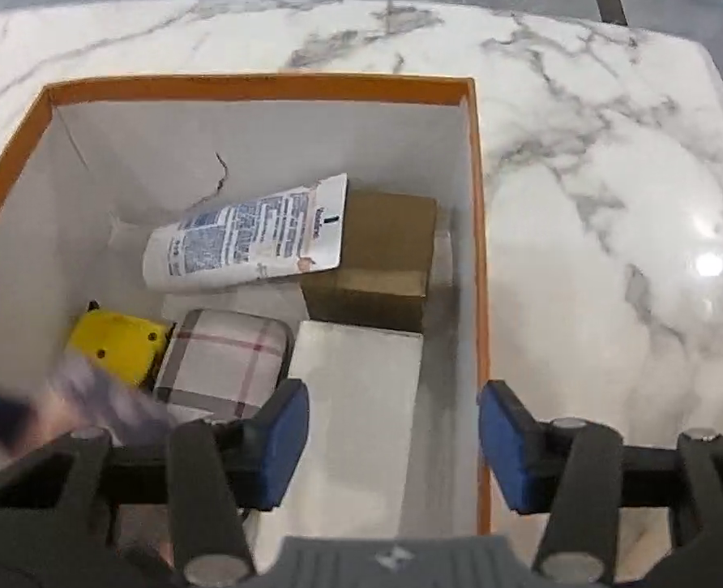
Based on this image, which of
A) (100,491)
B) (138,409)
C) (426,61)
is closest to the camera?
(100,491)

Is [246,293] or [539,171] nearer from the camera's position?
[246,293]

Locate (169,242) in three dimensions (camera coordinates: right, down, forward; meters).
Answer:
(-0.100, -0.026, 0.306)

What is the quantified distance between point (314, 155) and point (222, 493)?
0.769 feet

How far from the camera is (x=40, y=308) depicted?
28.0 cm

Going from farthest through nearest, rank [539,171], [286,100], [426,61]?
1. [426,61]
2. [539,171]
3. [286,100]

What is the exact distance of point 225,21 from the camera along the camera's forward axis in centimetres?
47.7

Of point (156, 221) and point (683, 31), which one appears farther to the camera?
point (683, 31)

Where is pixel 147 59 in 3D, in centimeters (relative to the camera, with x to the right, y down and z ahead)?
(-18.0, -19.1, 45.5)

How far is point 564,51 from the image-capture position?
43.7cm

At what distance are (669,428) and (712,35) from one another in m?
1.239

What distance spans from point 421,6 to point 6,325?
0.408 metres

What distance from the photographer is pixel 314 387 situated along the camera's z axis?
0.266 m

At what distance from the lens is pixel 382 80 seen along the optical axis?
0.250 m

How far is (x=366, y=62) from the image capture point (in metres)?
0.434

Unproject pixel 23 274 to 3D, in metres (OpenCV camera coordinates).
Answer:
(-0.164, -0.007, 0.262)

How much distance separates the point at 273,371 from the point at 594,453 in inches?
8.32

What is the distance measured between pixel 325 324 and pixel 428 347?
50mm

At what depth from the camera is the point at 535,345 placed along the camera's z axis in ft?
1.002

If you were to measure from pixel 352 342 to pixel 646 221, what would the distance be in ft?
0.669

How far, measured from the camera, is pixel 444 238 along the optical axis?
30.0 centimetres

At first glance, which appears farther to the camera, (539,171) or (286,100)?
(539,171)

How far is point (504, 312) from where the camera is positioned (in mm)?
317
